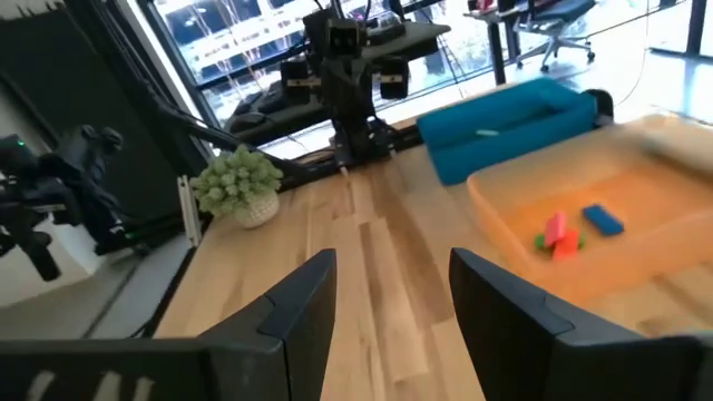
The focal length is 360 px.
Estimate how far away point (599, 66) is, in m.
3.142
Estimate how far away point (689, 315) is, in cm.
29.8
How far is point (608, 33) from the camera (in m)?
3.524
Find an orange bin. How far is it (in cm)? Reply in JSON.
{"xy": [595, 168], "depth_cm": 47.5}
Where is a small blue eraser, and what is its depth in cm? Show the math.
Pixel: (605, 222)
Edge pixels: (589, 206), (617, 234)
Span in the image = √((617 − 589)² + (234 − 206)²) = 40 px
Real span ≈ 4.5 cm
Distance = focal length × real span / span in the image = 360 × 4.5 / 40 = 40.5 cm
